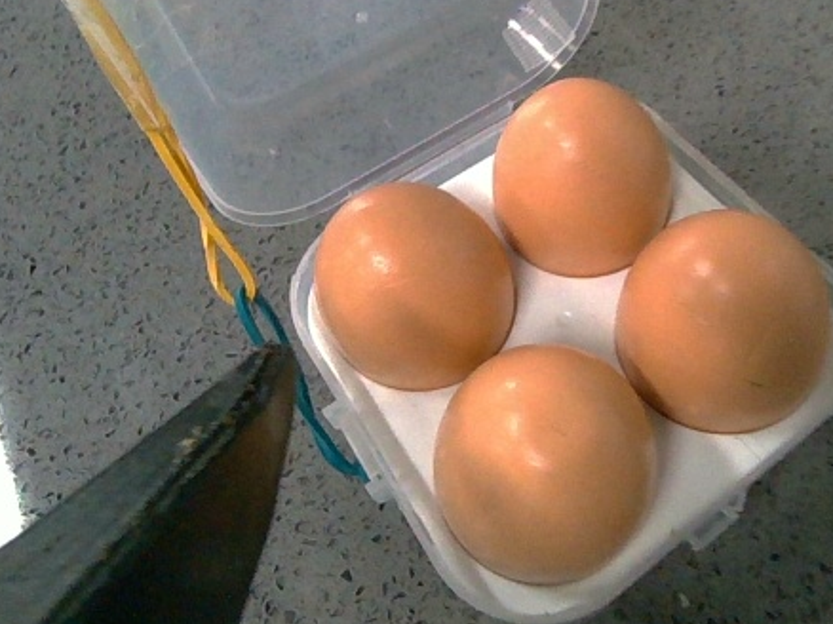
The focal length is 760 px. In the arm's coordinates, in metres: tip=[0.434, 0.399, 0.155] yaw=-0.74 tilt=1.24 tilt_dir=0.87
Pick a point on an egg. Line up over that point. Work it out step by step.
Egg: at (584, 160)
Spot straight below the gripper: (572, 465)
Offset right in the image ~ 0.006 m
Offset up in the image ~ 0.065 m
Image right, in the arm's axes = (cos(yaw), sin(yaw)) = (cos(-0.74), sin(-0.74)) = (0.738, -0.674)
Image up, in the arm's axes = (-sin(yaw), cos(yaw)) = (0.674, 0.738)
Move = offset right * image right + offset up * image up = 0.006 * (0.738, -0.674) + 0.065 * (0.674, 0.738) = (0.048, 0.044) m
Goal = tip + move = (0.434, 0.399) + (0.048, 0.044) = (0.482, 0.443) m
Distance to move = sqrt(0.048**2 + 0.044**2) = 0.065 m
Lined up before the move (within 0.02 m)? 0.065 >= 0.02, so no
